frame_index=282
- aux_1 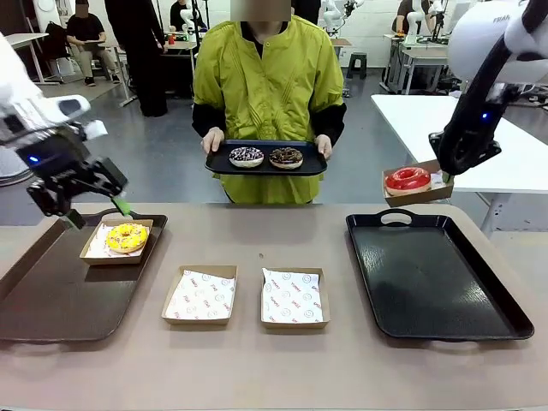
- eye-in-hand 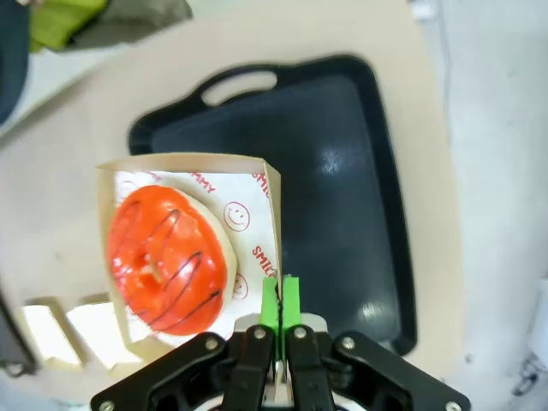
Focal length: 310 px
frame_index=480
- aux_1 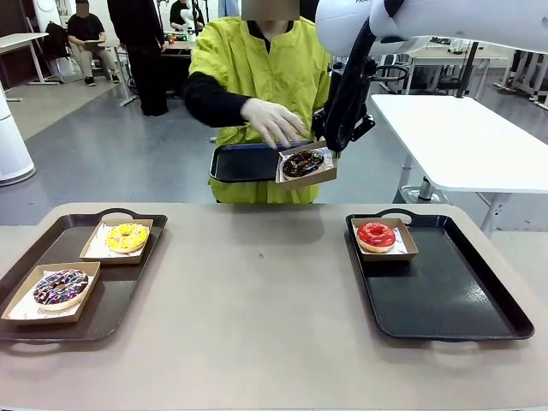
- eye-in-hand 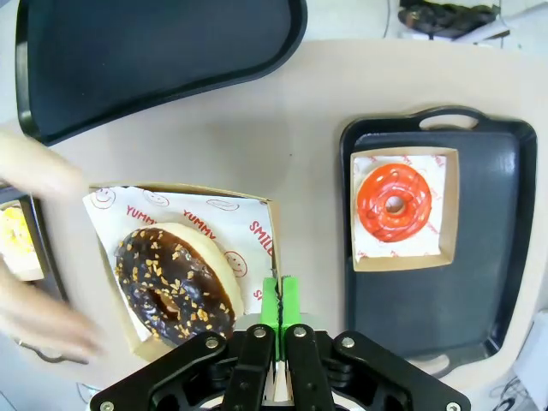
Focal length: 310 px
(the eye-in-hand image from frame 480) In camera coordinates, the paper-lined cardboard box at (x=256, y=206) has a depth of 0.148 m.
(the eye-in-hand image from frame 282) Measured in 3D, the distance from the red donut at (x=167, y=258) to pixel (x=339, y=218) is 0.241 m.
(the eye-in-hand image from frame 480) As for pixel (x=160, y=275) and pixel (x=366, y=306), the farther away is pixel (x=366, y=306).
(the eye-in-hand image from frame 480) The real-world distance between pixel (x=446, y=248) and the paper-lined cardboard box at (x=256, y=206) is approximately 0.313 m.
